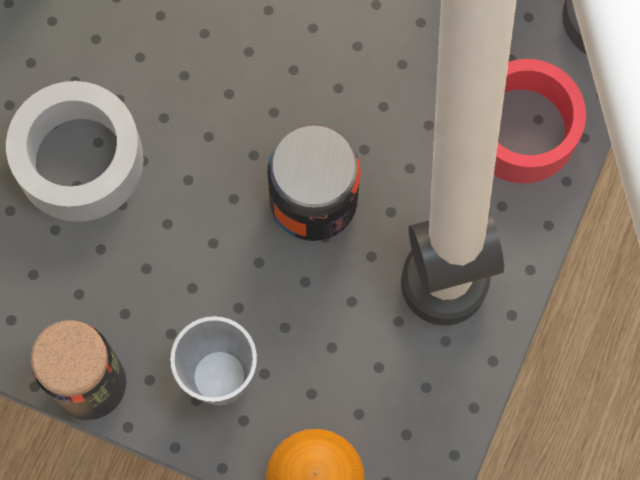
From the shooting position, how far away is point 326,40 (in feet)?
4.663

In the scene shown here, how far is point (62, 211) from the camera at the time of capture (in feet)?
4.427

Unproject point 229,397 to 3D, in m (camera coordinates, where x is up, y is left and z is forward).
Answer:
(-0.123, 0.071, 1.254)

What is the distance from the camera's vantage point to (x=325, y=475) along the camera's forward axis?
1.252 metres

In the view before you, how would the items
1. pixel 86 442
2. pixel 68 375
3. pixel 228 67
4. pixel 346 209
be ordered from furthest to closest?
1. pixel 86 442
2. pixel 228 67
3. pixel 346 209
4. pixel 68 375

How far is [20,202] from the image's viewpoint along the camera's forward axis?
4.534 ft

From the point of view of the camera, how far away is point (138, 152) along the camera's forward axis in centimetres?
135.6

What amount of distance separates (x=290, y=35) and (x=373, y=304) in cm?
25.4

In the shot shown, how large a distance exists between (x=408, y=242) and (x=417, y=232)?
0.145 m

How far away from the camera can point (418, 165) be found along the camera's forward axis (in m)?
1.392

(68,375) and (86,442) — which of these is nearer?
(68,375)

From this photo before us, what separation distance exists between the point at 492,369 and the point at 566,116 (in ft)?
0.755

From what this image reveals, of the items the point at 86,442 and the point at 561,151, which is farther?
the point at 86,442

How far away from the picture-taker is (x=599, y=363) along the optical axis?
2.153 m

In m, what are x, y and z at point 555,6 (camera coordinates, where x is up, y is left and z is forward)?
(0.208, -0.210, 1.431)

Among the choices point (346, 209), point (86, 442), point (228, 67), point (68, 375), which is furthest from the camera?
point (86, 442)

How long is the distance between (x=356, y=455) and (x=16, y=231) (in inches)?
13.94

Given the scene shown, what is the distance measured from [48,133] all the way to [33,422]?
817 millimetres

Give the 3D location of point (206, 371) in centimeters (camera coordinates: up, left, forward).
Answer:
(-11.0, 9.5, 134.1)

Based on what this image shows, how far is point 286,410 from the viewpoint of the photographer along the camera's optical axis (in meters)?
1.337

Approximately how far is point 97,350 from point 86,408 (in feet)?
0.240

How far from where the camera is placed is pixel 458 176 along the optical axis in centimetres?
108.6
